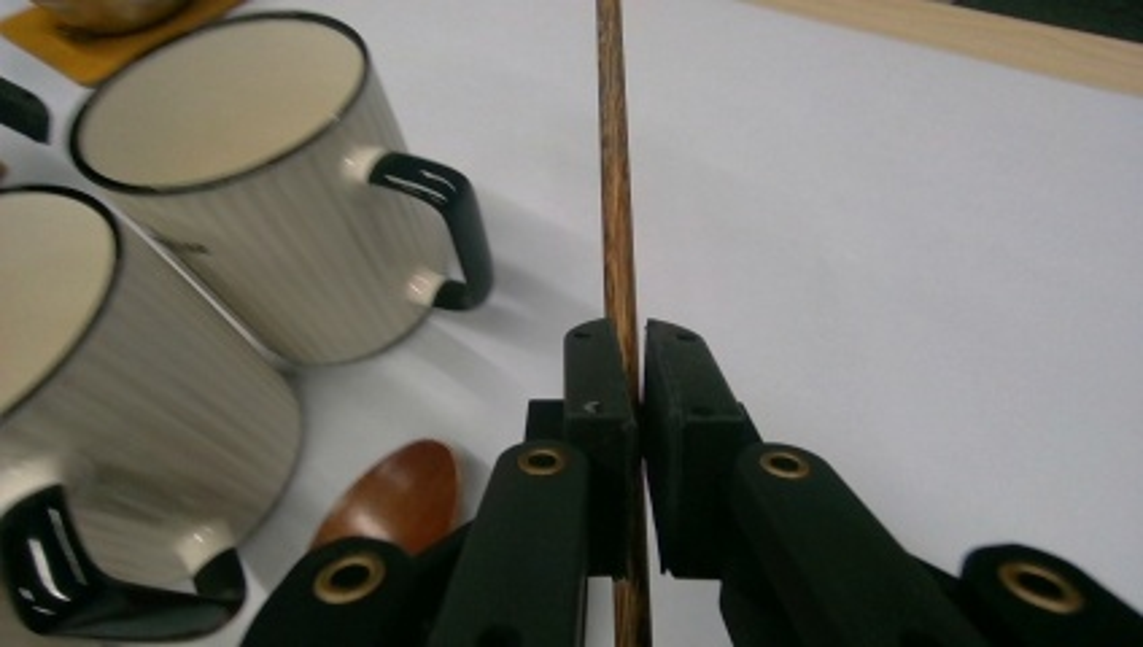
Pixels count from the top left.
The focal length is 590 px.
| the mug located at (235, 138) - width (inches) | 2.9 |
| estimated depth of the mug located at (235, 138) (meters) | 0.218 |
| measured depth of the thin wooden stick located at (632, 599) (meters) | 0.086 |
